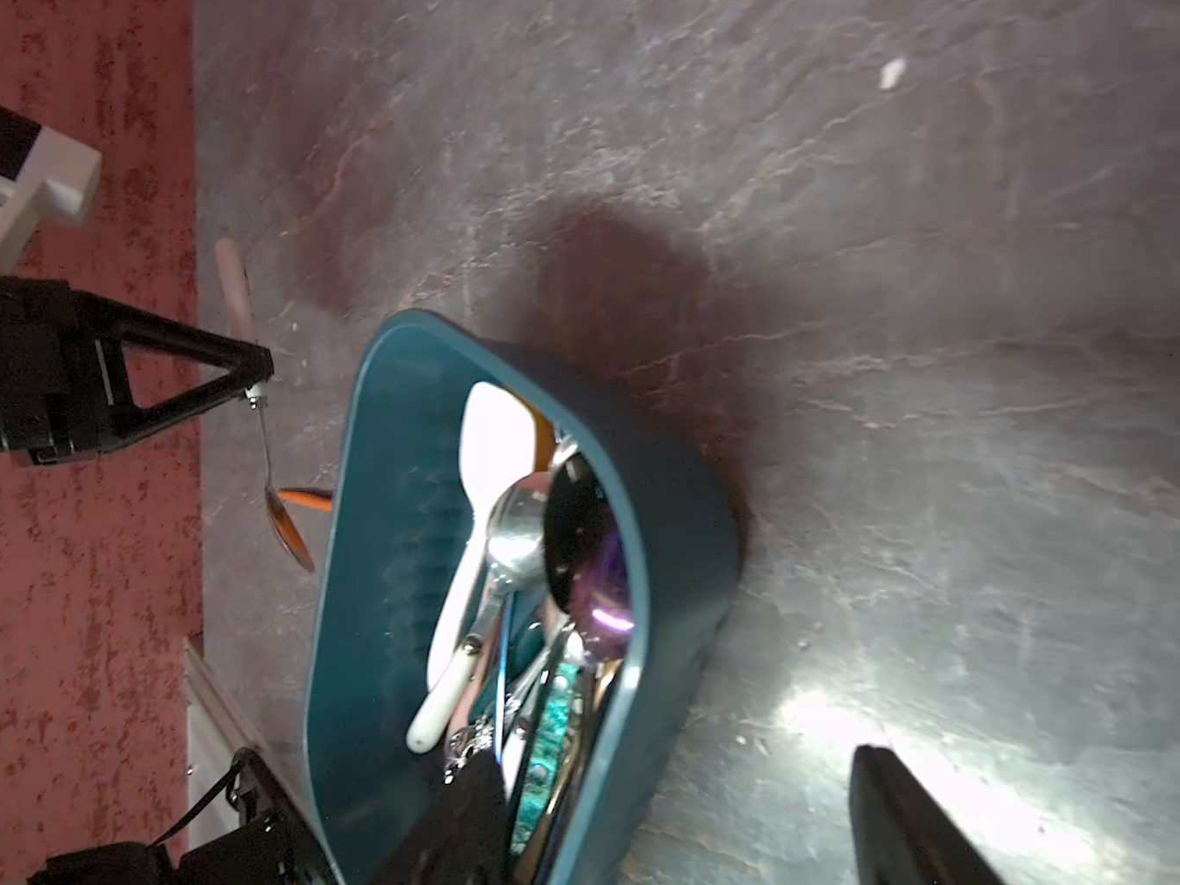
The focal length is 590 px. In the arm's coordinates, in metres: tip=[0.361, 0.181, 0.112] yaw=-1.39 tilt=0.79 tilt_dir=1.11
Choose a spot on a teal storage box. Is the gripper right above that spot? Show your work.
Teal storage box: pixel (666, 531)
Going straight down, the gripper lands at: (891, 632)
Offset right in the picture ≈ -0.040 m
Offset up in the picture ≈ 0.030 m
Picture right, in the arm's axes = (cos(yaw), sin(yaw)) = (cos(-1.39), sin(-1.39)) = (0.180, -0.984)
Picture up, in the arm's axes = (-sin(yaw), cos(yaw)) = (0.984, 0.180)
Move = offset right × picture right + offset up × picture up = -0.040 × (0.180, -0.984) + 0.030 × (0.984, 0.180) = (0.022, 0.045) m
Target = tip + move = (0.361, 0.181) + (0.022, 0.045) = (0.383, 0.226) m
Length of the move = √(0.022² + 0.045²) = 0.050 m
Lined up (within 0.02 m)? 0.050 ≥ 0.02, so no
